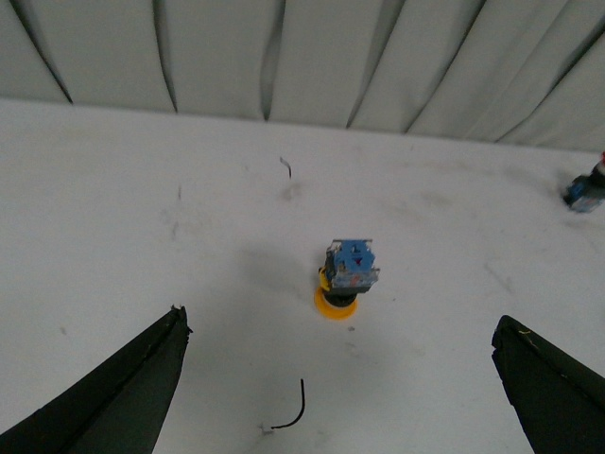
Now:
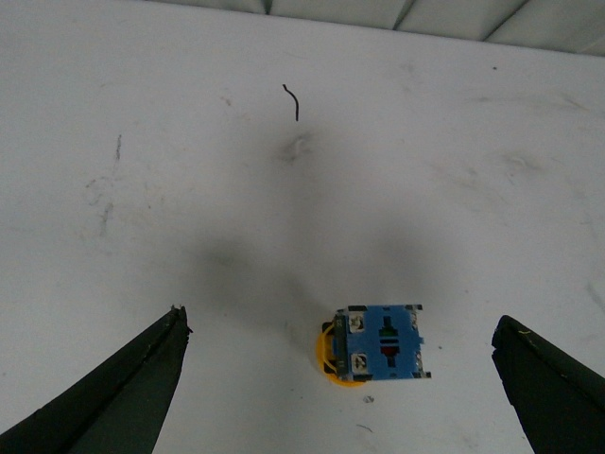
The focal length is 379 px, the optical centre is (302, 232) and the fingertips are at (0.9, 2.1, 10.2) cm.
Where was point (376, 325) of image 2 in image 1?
[348, 248]
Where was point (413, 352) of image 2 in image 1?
[369, 260]
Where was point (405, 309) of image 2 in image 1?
[363, 242]
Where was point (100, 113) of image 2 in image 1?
[166, 174]
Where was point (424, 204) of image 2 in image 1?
[375, 221]
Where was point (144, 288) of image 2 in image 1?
[201, 268]
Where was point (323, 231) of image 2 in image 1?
[313, 236]
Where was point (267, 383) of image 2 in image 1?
[285, 320]
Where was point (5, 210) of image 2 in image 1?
[110, 227]
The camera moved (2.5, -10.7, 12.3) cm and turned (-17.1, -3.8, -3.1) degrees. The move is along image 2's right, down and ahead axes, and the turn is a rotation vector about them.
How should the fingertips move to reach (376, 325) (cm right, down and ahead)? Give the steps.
Match in image 1: (348, 248)
Lens distortion: small
Corrected for the turn = (348, 248) rotated by (17.1, 3.8, 3.1) degrees = (378, 136)
Parallax in y = 136 − 325 = -189 px
Pixels from centre = 136 − 232 = -96 px
Depth = (focal length × move down − pixels from centre × move ahead) ÷ parallax = (379 × (-10.7) − (-96) × 12.3) ÷ (-189) = (-4055.3 − (-1180.8)) ÷ (-189) = -2874.5 ÷ (-189) = 15.2 cm
Right of the camera = (x − centre x) × depth ÷ focal length = (376 − 302) × 15.2 ÷ 379 = 3.0 cm
Down from the camera = (y − centre y) × depth ÷ focal length = (325 − 232) × 15.2 ÷ 379 = 3.7 cm
Offset = (right, down, depth) − fingertips = (3.0, 3.7, 15.2) − (0.9, 2.1, 10.2) = (2.1, 1.6, 5.0) cm
Between the fingers? no
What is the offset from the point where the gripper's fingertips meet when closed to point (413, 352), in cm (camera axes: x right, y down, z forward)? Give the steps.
Match in image 1: (369, 260)
Lens distortion: small
Corrected for the turn = (369, 260) rotated by (17.1, 3.8, 3.1) degrees = (399, 149)
Parallax in y = 149 − 352 = -203 px
Pixels from centre = 149 − 232 = -83 px
Depth = (focal length × move down − pixels from centre × move ahead) ÷ parallax = (379 × (-10.7) − (-83) × 12.3) ÷ (-203) = (-4055.3 − (-1020.9)) ÷ (-203) = -3034.4 ÷ (-203) = 14.9 cm
Right of the camera = (x − centre x) × depth ÷ focal length = (413 − 302) × 14.9 ÷ 379 = 4.4 cm
Down from the camera = (y − centre y) × depth ÷ focal length = (352 − 232) × 14.9 ÷ 379 = 4.7 cm
Offset = (right, down, depth) − fingertips = (4.4, 4.7, 14.9) − (0.9, 2.1, 10.2) = (3.5, 2.6, 4.7) cm
Between the fingers? no
